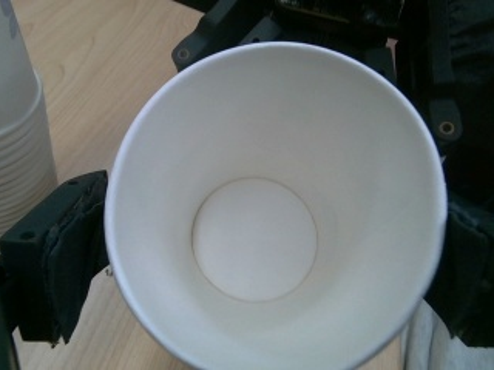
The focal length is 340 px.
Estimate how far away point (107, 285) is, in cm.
21.5
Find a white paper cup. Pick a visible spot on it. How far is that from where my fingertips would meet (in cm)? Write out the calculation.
Where the fingertips would meet: pixel (238, 207), depth ≈ 11.4 cm
White paper cup: pixel (277, 201), depth ≈ 10.8 cm
Forward = object depth - fingertip depth = 10.8 - 11.4 = -0.6 cm
Right of the fingertips ≈ 1.2 cm
Down from the fingertips ≈ -0.2 cm
Total distance = √(forward² + right² + down²) = √((-0.6)² + 1.2² + (-0.2)²) = 1.4 cm
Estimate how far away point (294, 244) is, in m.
0.106
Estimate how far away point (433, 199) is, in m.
0.069
